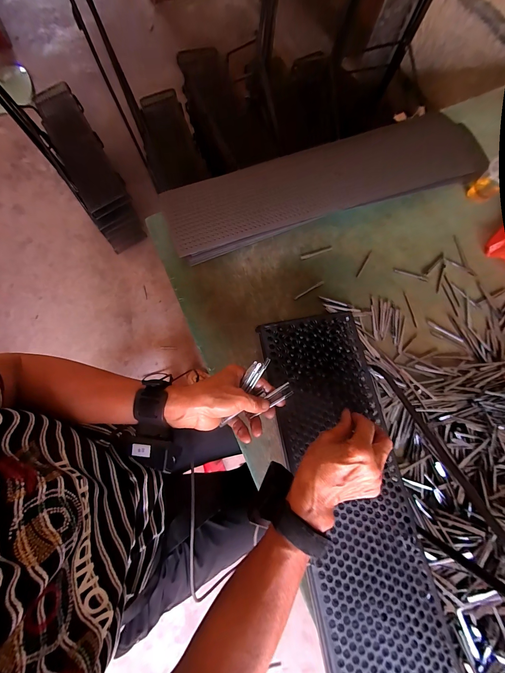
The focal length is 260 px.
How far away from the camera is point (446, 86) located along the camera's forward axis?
901 mm

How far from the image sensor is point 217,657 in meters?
0.23

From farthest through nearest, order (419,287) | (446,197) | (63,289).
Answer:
(63,289)
(446,197)
(419,287)

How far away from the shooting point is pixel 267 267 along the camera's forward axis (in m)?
0.49

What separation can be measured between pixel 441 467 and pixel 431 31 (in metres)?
1.34

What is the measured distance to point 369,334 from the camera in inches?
18.71

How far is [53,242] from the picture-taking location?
1.06 m

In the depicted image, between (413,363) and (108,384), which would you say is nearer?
(108,384)

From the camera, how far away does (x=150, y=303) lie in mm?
1068

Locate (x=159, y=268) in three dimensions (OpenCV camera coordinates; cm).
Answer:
(-40.0, -29.7, 106.2)

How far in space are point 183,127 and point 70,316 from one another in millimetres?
952

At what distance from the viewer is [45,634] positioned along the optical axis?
179mm

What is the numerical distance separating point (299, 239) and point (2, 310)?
1.18 m

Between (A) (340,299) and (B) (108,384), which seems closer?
(B) (108,384)

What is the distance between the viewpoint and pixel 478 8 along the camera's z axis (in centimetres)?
77.4

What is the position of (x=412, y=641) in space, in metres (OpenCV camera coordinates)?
(0.182, 0.352, 0.327)

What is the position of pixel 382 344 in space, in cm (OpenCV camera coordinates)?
(22.7, 1.0, 47.6)

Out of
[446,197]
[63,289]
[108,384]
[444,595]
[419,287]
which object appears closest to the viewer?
[108,384]

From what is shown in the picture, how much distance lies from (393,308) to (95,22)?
0.86 metres

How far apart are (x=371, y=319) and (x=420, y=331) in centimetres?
9.0

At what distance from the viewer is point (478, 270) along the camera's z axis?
1.723 feet

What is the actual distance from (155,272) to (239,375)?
894mm

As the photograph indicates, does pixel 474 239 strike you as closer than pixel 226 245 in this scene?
No
